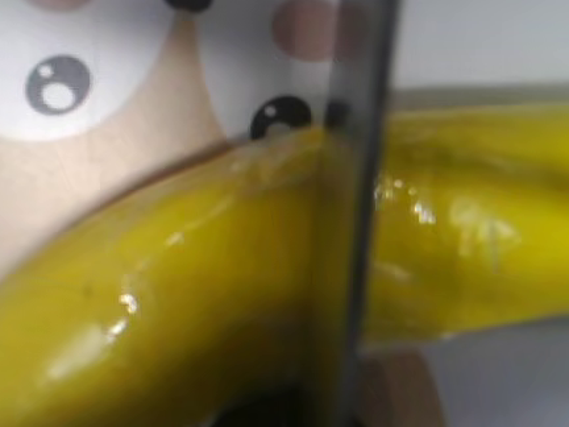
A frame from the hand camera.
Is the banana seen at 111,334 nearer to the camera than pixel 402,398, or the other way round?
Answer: In this photo, of pixel 402,398 and the banana seen at 111,334, the one closer to the camera is the banana seen at 111,334.
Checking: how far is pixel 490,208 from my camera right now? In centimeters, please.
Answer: The range from the camera to pixel 490,208 is 9.5 centimeters.
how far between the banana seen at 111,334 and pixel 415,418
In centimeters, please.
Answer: Measured point to point, the banana seen at 111,334 and pixel 415,418 are 6.8 centimeters apart.
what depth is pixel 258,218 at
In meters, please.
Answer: The estimated depth of pixel 258,218 from the camera is 0.093 meters.
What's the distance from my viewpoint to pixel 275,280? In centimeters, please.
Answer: The camera is separated from pixel 275,280 by 9.5 centimeters.
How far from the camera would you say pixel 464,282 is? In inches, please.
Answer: The range from the camera to pixel 464,282 is 3.8 inches.
